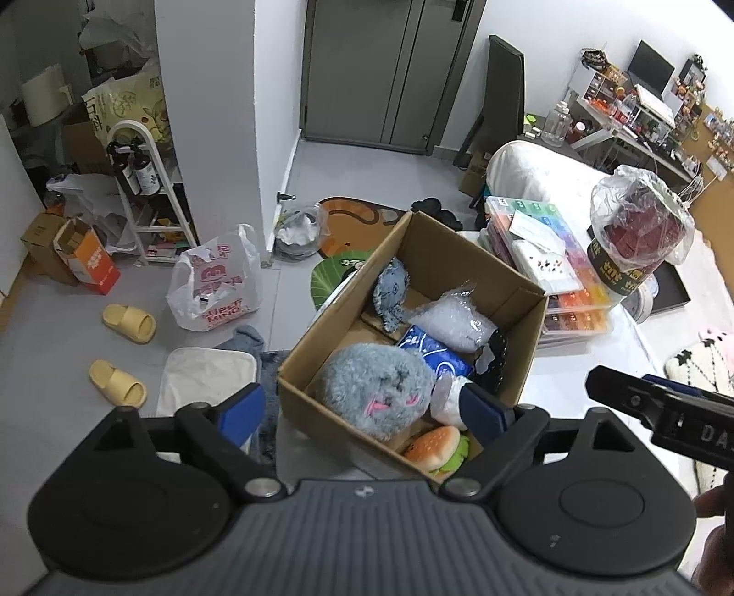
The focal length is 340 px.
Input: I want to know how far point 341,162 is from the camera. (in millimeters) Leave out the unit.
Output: 1666
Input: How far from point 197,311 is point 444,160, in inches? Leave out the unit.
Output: 62.5
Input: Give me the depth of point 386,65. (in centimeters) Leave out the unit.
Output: 137.9
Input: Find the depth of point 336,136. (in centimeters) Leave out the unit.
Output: 174.7
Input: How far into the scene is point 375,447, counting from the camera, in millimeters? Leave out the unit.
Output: 198
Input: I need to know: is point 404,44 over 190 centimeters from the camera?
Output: No
